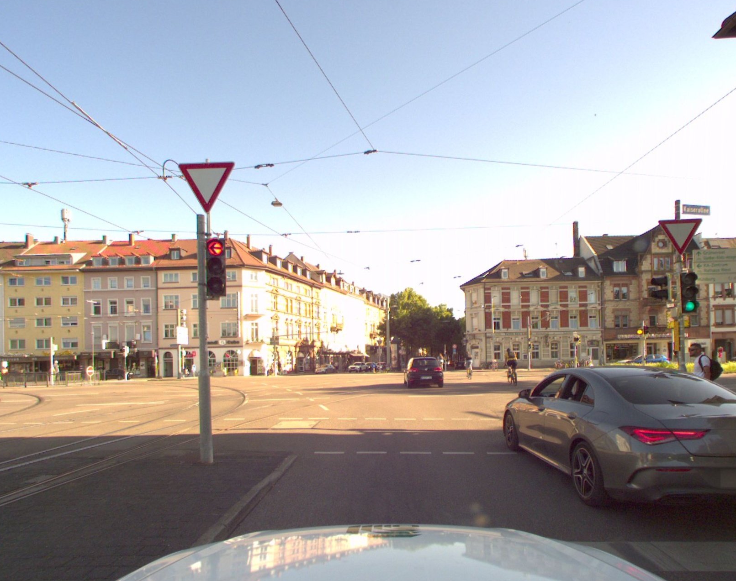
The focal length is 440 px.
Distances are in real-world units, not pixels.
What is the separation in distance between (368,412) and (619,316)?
2218 inches

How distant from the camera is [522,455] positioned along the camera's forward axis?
648cm

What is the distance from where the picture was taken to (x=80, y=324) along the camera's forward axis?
59.2m

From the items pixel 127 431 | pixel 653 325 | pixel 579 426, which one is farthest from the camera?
pixel 653 325

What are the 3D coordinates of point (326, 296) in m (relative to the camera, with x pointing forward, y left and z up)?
(80.32, 7.16, -1.38)

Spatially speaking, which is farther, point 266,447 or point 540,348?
point 540,348

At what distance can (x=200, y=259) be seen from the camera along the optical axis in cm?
653

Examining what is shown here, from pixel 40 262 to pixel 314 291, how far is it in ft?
123

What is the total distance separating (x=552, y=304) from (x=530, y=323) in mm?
3665

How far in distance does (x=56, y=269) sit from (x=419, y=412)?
6411 cm

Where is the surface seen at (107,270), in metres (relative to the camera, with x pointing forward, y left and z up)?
(59.75, 33.91, 2.26)

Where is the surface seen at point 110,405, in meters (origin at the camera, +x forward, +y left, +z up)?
(15.03, 8.85, -3.94)

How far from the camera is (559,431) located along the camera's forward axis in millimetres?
5027

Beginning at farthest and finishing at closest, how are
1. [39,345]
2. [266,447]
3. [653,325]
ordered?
[39,345]
[653,325]
[266,447]

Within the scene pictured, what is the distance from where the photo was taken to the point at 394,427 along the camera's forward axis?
29.7ft

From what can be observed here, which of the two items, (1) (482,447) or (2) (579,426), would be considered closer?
(2) (579,426)

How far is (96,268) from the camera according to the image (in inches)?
2364

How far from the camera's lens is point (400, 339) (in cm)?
7275

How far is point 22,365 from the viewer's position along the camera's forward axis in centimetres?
5882

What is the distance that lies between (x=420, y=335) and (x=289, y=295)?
20.9m

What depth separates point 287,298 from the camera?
6700 cm

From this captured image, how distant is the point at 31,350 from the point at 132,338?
1357cm

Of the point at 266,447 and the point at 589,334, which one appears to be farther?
the point at 589,334
